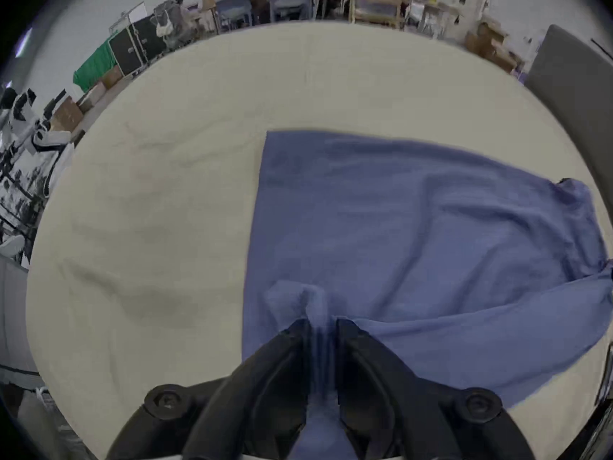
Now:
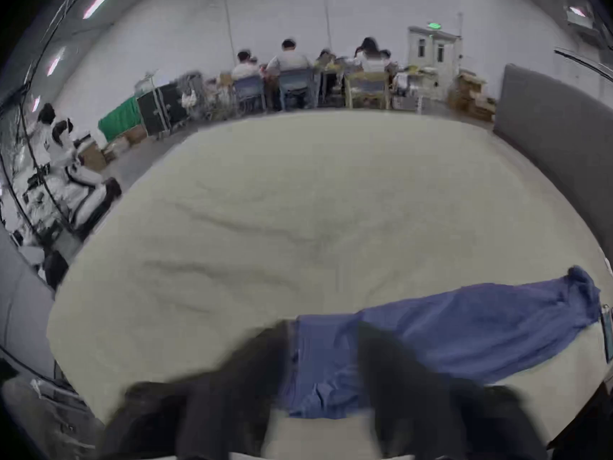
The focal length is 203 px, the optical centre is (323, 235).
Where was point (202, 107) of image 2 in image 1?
[180, 34]
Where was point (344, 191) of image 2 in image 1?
[327, 123]
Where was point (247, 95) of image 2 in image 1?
[232, 17]
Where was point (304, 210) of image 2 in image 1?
[243, 162]
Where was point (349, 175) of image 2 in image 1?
[340, 96]
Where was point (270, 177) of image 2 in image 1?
[209, 104]
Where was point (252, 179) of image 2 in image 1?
[184, 110]
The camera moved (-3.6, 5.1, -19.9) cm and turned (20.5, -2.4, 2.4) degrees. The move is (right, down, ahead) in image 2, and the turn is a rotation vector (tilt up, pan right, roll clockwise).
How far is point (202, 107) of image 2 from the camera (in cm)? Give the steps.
Match in image 1: (180, 34)
Lens distortion: too large to triangulate
Depth ≈ 253.2 cm
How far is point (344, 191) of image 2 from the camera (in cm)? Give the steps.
Match in image 1: (327, 123)
Lens distortion: too large to triangulate
Depth ≈ 44.6 cm
